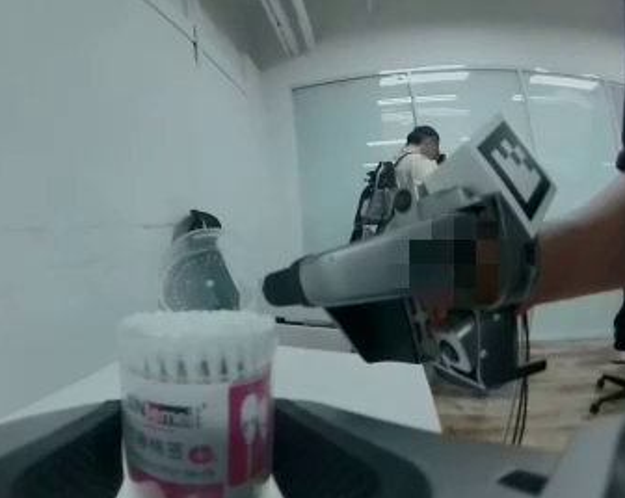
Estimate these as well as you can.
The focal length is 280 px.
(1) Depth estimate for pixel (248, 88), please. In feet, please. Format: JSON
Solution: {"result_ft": 7.2}
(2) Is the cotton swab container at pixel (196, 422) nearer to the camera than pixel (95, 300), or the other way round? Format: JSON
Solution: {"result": "cotton swab container at pixel (196, 422)"}
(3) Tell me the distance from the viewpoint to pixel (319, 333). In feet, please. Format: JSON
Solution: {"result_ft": 2.8}
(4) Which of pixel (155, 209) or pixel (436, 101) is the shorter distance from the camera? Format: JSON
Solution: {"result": "pixel (155, 209)"}
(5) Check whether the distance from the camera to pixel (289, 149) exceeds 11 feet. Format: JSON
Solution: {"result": false}
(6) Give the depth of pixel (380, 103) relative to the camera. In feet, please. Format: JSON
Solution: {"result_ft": 8.7}
